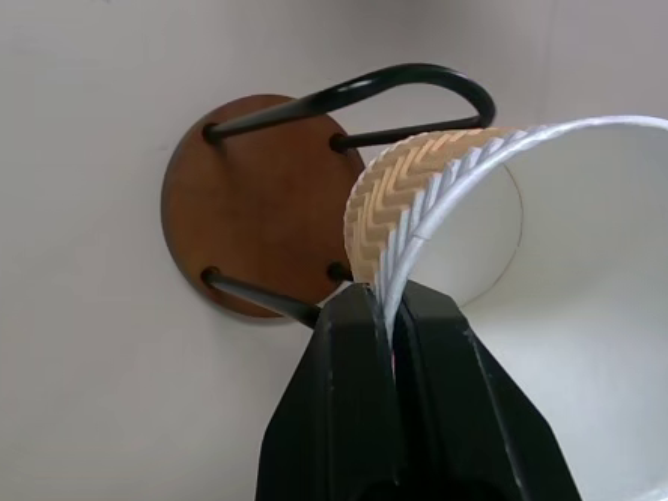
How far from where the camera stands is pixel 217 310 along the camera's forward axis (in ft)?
0.930

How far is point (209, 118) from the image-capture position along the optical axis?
262 mm

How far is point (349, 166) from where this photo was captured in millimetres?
302

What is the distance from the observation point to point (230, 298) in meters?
0.280

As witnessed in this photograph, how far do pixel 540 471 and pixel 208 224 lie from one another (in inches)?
8.72

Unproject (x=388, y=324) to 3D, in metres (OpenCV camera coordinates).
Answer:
(0.007, 0.010, 0.082)

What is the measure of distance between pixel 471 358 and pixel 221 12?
23.6cm

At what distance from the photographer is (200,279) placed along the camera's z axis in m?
0.270

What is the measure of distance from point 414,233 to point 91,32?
207 millimetres

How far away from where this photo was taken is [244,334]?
29.3cm

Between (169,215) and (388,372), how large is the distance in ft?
0.674

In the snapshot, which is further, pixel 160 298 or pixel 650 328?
pixel 160 298

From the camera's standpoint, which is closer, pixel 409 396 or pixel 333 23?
pixel 409 396

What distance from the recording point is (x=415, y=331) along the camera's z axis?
0.245 ft

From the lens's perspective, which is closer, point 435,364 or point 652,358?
point 435,364

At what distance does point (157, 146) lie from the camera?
25.7 cm

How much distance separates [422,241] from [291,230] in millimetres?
208

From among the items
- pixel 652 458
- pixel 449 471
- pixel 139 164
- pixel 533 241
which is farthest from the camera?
pixel 139 164

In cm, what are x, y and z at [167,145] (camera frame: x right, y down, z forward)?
(-7.3, -4.7, 25.9)

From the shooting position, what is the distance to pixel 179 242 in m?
0.261

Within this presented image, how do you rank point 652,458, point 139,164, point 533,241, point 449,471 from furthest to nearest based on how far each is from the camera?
point 139,164, point 533,241, point 652,458, point 449,471

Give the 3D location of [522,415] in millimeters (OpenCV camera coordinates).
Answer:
(21, 18, 66)
